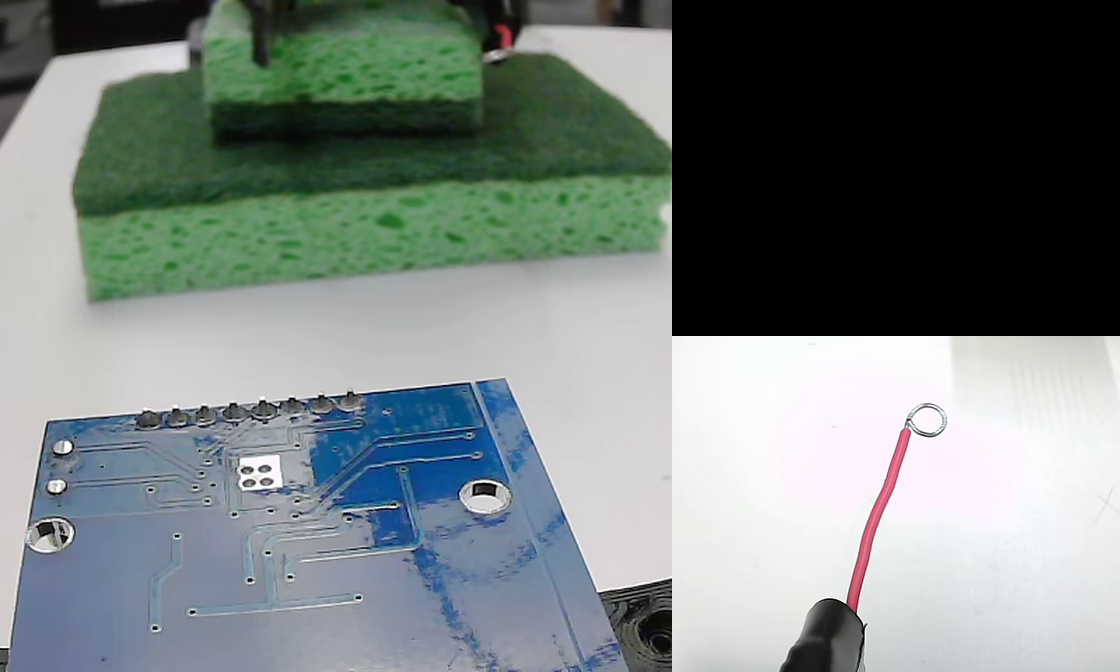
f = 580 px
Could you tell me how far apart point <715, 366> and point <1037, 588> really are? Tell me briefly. My estimate is 8.2 inches.
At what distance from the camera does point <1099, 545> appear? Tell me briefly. It's 9.8 inches away.
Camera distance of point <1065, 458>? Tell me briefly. It's roughly 10.5 inches from the lens.
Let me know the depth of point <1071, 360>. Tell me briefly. 11.5 inches or so.
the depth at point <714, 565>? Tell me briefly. Depth: 9.8 inches.
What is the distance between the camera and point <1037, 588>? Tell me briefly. That's 9.5 inches.
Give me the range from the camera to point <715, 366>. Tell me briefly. Somewhere near 11.8 inches.
